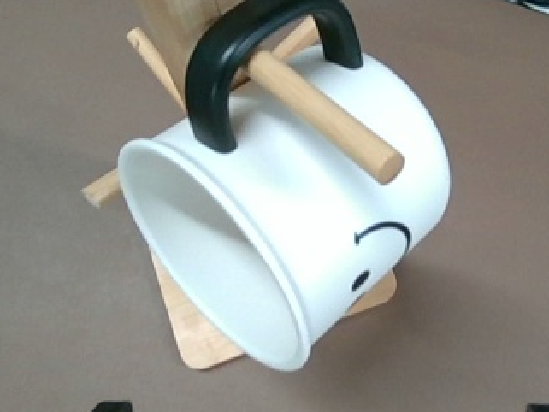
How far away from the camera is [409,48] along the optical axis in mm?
537

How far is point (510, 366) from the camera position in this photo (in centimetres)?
46.6

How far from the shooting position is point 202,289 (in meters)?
0.276

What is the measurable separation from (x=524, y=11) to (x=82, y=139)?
0.376 metres

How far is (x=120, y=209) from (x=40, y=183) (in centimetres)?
6.4

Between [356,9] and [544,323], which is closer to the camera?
[544,323]

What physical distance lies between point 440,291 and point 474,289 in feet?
0.085

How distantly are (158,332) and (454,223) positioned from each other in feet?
0.762

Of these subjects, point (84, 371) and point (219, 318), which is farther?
point (84, 371)

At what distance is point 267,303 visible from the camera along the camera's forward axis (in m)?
0.261

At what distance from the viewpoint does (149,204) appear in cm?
26.5

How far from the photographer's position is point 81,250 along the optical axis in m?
0.511

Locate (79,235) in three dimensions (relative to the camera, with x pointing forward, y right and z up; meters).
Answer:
(0.514, -0.142, -0.021)

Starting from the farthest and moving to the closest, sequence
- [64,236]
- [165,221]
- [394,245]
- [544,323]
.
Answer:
1. [64,236]
2. [544,323]
3. [165,221]
4. [394,245]

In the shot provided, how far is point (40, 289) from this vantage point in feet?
1.656

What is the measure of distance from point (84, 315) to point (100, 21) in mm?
238

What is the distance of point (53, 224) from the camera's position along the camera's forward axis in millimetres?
518

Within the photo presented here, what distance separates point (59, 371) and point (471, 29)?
1.350 ft

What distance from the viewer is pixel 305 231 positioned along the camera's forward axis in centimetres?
20.1

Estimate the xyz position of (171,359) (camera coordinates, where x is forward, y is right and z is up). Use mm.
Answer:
(485, -71, -108)

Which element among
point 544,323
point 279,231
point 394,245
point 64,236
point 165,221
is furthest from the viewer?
point 64,236

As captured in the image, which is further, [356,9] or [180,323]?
[356,9]

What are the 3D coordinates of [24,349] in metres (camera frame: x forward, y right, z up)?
(0.494, -0.172, -0.100)
